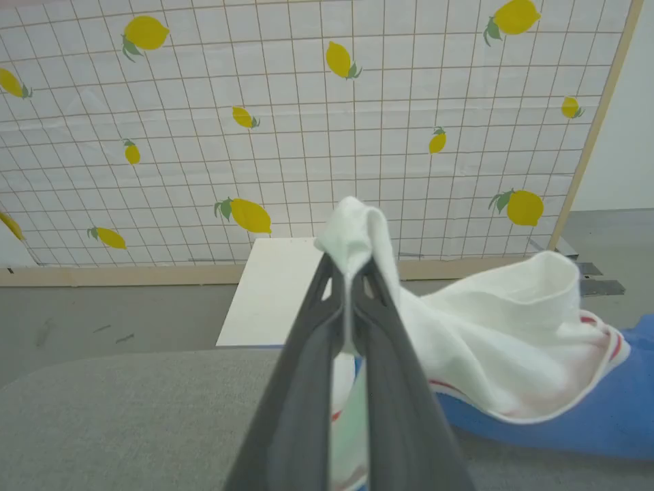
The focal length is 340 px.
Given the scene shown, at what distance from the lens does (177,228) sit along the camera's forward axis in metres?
0.761

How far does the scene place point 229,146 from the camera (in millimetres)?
635

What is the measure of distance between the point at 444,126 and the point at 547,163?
0.760 ft

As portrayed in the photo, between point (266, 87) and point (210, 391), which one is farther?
point (266, 87)

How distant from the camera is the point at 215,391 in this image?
0.244 metres

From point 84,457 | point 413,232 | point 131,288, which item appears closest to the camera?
point 84,457

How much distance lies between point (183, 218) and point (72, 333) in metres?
0.399

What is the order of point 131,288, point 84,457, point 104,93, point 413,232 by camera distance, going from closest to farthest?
point 84,457 → point 104,93 → point 413,232 → point 131,288

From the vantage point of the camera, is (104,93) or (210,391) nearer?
(210,391)

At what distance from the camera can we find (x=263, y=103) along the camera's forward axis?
23.05 inches

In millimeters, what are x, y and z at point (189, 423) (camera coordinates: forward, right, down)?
(223, -91, 118)

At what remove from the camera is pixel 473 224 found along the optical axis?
2.386ft

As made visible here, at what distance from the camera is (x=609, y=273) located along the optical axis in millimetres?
795

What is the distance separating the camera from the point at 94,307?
0.853 metres

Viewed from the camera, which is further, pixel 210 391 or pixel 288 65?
pixel 288 65

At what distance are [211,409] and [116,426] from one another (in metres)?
0.065

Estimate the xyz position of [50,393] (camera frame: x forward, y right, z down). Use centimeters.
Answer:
(25.9, -21.8, 11.7)

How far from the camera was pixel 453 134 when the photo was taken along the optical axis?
2.003 feet

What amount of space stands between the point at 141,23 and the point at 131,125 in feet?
0.595

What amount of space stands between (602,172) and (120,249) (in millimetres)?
1244

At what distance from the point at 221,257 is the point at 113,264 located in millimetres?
285

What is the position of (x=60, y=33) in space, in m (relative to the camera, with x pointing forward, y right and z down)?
(0.519, -0.441, -0.351)

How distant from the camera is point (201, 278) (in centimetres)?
85.7
